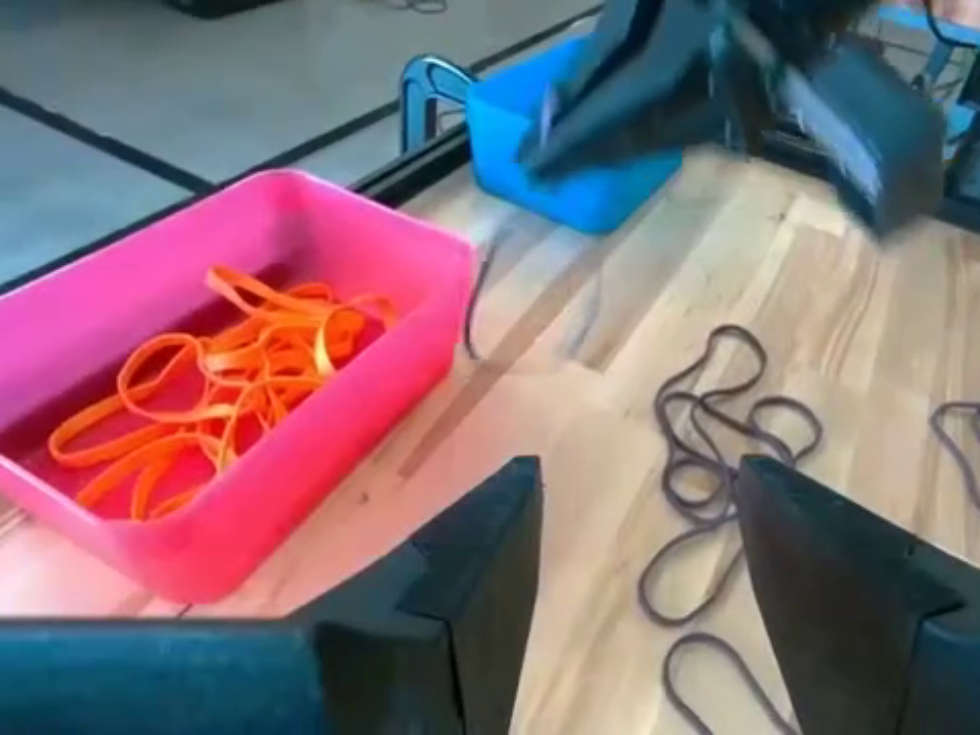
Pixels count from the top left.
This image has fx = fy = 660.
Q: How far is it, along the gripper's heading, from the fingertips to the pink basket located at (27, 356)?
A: Approx. 5.7 inches
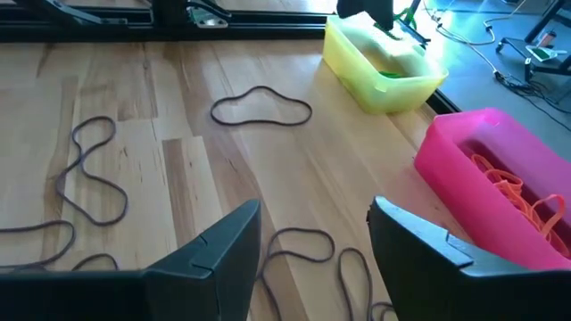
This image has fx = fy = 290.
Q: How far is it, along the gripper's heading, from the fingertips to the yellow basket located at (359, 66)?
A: Approx. 13.3 inches
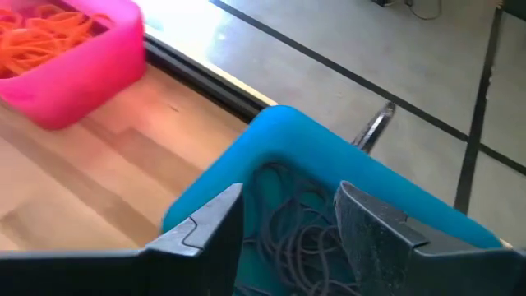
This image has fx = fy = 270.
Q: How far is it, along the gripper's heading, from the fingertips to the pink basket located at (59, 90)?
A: Approx. 4.2 inches
